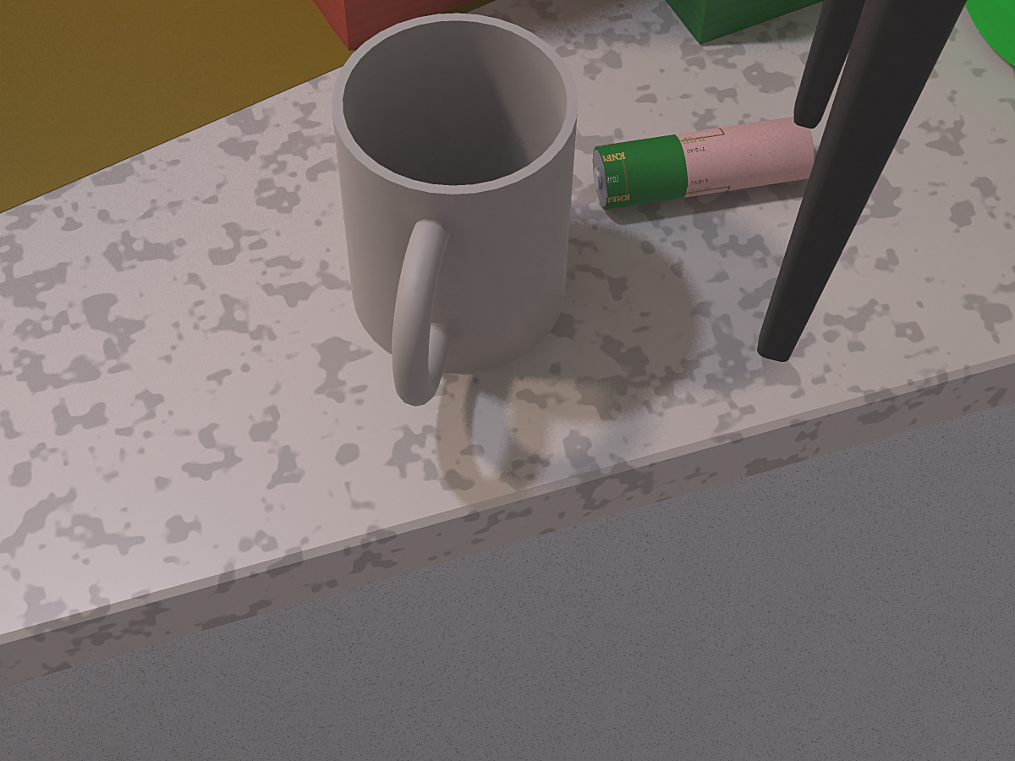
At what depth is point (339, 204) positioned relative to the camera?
53.9 centimetres

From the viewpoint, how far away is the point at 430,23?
1.532 ft

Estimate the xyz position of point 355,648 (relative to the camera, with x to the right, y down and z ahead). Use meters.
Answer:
(-0.131, 0.232, 1.407)

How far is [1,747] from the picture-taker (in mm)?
1353

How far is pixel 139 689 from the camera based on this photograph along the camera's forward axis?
1.383m

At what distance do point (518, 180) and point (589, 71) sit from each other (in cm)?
15.3

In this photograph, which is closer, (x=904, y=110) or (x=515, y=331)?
(x=904, y=110)

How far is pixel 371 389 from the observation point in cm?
49.8

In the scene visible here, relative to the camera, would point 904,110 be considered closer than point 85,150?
Yes

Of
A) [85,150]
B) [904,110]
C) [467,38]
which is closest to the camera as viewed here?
[904,110]

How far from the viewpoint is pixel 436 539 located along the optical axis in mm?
483

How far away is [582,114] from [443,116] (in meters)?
0.078

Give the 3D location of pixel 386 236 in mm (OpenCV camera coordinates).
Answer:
(-34, -40, 455)

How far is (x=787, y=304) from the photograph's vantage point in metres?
0.266

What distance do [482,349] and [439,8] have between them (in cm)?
15.7

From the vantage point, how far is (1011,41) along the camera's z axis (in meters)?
0.568

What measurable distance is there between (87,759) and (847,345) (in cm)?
100.8
